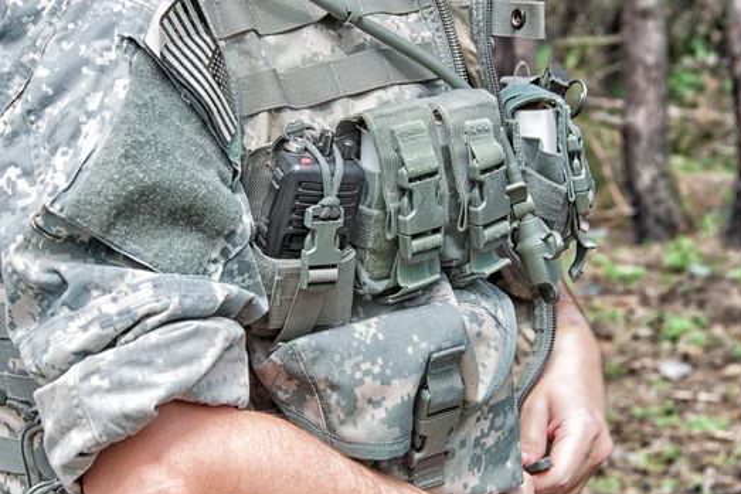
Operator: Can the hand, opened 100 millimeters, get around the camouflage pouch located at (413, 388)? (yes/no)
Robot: no
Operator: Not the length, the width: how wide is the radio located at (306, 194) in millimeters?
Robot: roughly 63 millimeters
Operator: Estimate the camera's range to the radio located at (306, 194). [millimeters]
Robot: roughly 1099 millimeters
